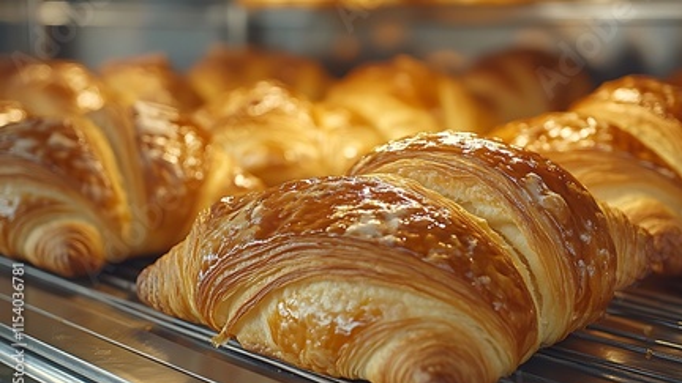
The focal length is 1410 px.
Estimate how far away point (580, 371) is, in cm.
39.5
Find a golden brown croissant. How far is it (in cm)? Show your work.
Pixel: (403, 270)
Edges: (138, 289), (644, 251)
Size in pixels = √((644 − 138)² + (289 − 251)²) = 507 px
Actual size ≈ 14.0 cm
Depth = focal length × actual size / size in pixels = 1410 × 14.0 / 507 = 38.9 cm
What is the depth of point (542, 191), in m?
0.405
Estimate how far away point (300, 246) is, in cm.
38.2
